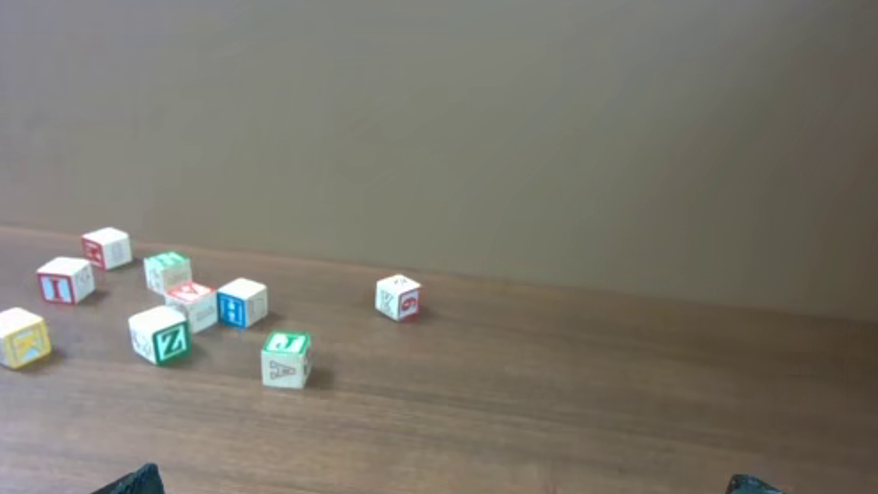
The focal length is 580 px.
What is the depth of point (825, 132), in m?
0.565
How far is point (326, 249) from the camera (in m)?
0.644
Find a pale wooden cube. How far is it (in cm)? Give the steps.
Position in the image: (11, 331)
Opposite edges: (4, 311), (24, 364)
Size in the image = √((24 − 4)² + (364 − 311)²) = 57 px
Physical size ≈ 4.2 cm
Depth = focal length × physical size / size in the image = 580 × 4.2 / 57 = 42.7 cm
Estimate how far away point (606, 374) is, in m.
0.486
